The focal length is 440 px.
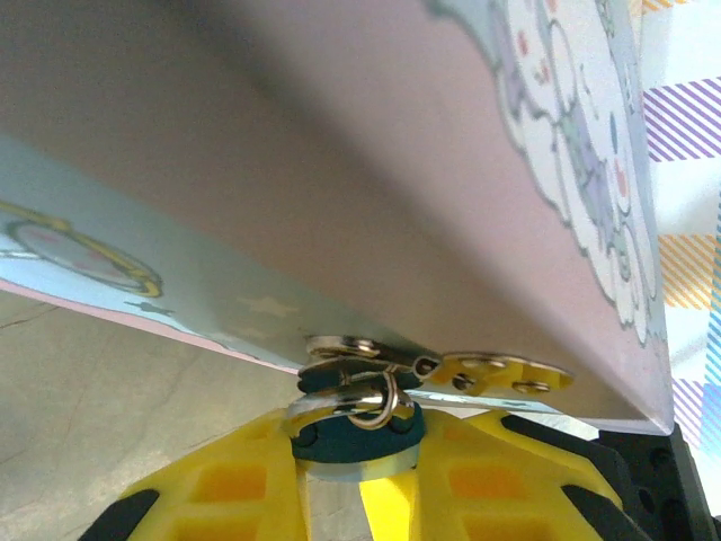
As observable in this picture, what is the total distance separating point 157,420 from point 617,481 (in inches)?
4.91

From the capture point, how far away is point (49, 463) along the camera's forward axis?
0.095 meters

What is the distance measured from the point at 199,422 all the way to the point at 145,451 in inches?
0.59

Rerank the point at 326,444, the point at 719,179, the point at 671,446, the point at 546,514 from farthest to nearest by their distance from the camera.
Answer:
the point at 719,179 → the point at 671,446 → the point at 326,444 → the point at 546,514

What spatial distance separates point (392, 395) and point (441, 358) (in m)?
0.010

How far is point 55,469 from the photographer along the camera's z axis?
0.315 feet

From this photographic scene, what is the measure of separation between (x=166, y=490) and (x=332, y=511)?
118 mm

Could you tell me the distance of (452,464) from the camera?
0.069 metres

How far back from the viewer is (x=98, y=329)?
0.329 ft

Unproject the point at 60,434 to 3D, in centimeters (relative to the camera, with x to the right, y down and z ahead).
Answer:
(-6.4, 3.6, 9.6)

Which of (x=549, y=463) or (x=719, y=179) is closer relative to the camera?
(x=549, y=463)

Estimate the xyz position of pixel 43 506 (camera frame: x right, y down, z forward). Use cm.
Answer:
(-6.7, 5.1, 9.5)

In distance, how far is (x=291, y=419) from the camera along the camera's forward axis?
0.261 ft

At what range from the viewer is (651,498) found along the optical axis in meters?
0.132

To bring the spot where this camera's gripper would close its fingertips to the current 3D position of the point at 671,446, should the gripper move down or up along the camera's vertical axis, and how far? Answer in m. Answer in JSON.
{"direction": "down", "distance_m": 0.020}

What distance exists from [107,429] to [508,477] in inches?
3.51

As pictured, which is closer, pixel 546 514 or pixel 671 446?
pixel 546 514

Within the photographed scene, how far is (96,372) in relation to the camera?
101 mm

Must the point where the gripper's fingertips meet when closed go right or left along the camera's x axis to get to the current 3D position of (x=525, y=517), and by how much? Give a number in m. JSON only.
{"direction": "right", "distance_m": 0.022}

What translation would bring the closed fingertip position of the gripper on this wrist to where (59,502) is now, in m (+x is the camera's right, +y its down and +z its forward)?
(-0.066, 0.016, 0.004)

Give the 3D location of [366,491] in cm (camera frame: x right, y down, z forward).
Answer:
(0.3, 5.8, 11.7)

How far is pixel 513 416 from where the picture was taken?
0.129 meters

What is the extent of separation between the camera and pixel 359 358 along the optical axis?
0.076 metres

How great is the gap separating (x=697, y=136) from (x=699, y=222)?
99 mm

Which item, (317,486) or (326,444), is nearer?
(326,444)

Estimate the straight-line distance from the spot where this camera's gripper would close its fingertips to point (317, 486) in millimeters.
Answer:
77

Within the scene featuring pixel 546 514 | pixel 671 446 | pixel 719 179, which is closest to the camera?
pixel 546 514
